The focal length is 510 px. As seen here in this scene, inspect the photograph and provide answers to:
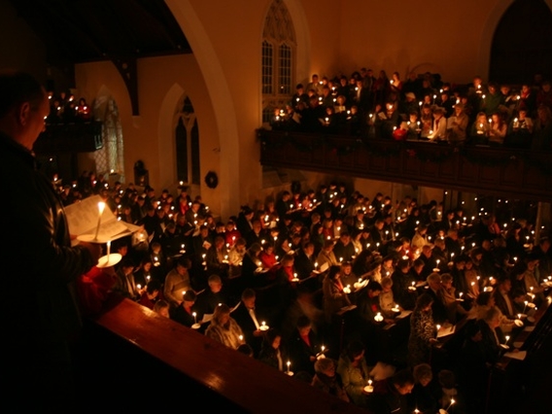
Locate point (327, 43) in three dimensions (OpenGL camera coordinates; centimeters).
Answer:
(197, 621, -1929)

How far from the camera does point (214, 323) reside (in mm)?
7261

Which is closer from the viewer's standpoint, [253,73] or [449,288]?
[449,288]

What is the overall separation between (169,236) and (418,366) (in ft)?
23.9

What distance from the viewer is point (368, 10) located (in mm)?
19039

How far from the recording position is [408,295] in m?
9.14

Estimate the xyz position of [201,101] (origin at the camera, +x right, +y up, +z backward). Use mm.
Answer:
(-2579, 3659, -17687)

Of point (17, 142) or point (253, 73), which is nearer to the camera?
point (17, 142)

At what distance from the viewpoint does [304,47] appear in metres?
18.4

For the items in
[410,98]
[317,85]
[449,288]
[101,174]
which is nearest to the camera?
[449,288]

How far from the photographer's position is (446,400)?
6.34m

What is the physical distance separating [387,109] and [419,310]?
25.4 feet

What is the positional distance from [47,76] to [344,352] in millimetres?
21049

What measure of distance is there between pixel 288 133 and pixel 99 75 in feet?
33.9

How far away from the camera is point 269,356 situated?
6865mm

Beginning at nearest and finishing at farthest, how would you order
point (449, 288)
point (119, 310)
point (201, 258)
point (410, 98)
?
point (119, 310) < point (449, 288) < point (201, 258) < point (410, 98)

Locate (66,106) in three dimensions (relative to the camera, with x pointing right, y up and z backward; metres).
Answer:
(-8.20, 3.94, -20.02)

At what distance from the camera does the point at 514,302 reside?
8.87 metres

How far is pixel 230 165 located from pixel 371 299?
8612 mm

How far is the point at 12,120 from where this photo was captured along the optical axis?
1.84 metres

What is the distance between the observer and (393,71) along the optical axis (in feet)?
62.1

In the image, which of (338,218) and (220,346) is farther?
(338,218)

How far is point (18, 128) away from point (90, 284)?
804 millimetres
